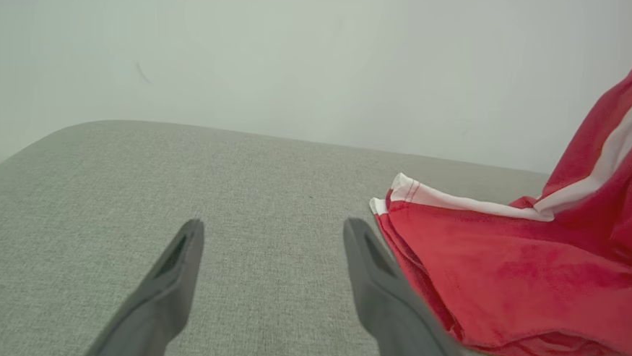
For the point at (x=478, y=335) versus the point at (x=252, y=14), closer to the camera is the point at (x=478, y=335).
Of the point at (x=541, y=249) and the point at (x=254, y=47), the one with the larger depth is the point at (x=254, y=47).
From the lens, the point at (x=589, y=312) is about 217 mm away.
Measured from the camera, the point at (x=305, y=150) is 398 mm away.
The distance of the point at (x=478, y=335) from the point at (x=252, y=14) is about 494 mm.
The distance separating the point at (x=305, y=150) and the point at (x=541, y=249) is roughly 232 mm.
